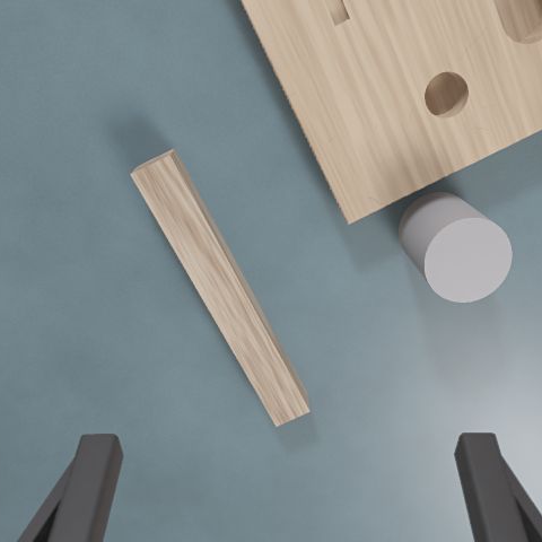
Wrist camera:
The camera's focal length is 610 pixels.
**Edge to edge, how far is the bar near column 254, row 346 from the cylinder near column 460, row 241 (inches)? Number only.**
2.6

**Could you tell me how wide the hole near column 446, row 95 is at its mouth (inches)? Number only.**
0.6

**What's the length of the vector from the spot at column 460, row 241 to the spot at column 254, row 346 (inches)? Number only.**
3.7

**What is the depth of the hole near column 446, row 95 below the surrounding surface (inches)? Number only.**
0.4

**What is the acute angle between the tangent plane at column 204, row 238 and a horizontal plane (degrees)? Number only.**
0

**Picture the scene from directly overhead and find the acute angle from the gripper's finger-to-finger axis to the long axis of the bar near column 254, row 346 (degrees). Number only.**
65

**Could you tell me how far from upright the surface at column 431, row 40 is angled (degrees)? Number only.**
90

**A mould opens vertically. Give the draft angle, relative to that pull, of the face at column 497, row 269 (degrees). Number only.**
90

